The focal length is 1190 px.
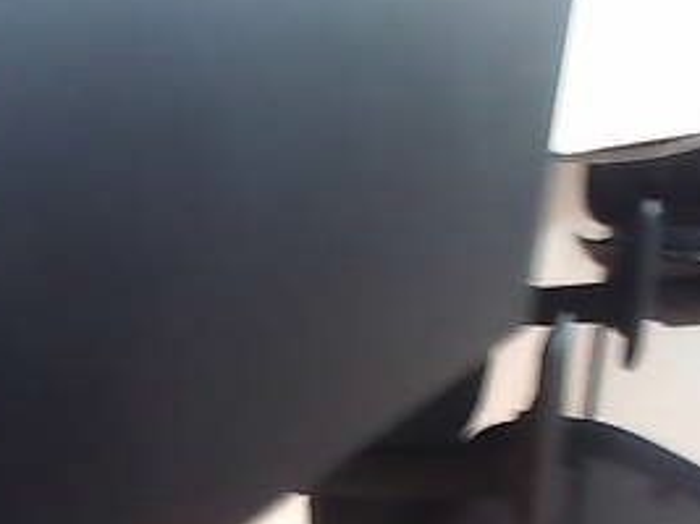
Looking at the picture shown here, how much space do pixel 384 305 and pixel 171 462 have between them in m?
0.05

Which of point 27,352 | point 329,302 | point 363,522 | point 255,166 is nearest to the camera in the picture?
point 27,352

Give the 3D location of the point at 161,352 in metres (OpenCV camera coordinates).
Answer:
(-0.017, 0.008, 0.104)

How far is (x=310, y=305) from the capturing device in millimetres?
134

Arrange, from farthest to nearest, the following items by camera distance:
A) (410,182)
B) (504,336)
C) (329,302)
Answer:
(504,336) > (410,182) > (329,302)

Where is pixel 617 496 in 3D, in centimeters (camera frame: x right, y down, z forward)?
(32.4, 28.7, 152.6)

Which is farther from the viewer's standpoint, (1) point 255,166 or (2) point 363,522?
(2) point 363,522

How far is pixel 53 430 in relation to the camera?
9.0 cm

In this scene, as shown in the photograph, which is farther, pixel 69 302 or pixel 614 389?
pixel 614 389

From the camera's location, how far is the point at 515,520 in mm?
1280

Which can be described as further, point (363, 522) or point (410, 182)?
point (363, 522)

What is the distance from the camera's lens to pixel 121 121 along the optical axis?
92mm

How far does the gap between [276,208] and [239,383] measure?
18 mm

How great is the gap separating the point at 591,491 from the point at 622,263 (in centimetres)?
29.8

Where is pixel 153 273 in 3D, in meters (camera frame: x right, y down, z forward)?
(-0.017, 0.001, 0.101)

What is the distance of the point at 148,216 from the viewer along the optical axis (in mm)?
98

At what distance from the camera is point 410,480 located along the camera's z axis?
1331 mm

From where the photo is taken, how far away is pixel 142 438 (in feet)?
0.34

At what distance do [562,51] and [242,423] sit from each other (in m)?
0.12

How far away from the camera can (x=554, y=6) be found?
0.698ft

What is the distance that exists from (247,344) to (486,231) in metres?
0.09

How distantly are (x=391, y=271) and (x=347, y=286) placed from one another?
0.052 ft

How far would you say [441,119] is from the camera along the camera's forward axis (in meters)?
0.17
